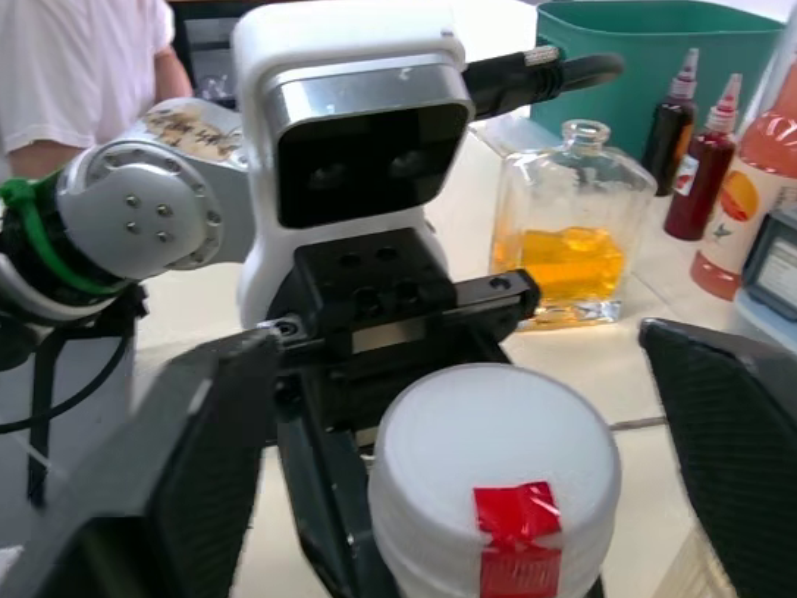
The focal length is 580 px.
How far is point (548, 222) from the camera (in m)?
0.389
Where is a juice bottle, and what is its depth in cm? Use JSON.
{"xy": [780, 166], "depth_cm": 41.1}
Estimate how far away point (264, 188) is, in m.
0.130
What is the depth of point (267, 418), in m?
0.091
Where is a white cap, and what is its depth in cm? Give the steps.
Location: (476, 426)
Opposite edges: (372, 475), (613, 518)
Span in pixels = sqrt((613 - 372)^2 + (518 - 475)^2) = 245 px
Physical span ≈ 3.7 cm
Distance = focal length * physical span / span in pixels = 580 * 3.7 / 245 = 8.8 cm
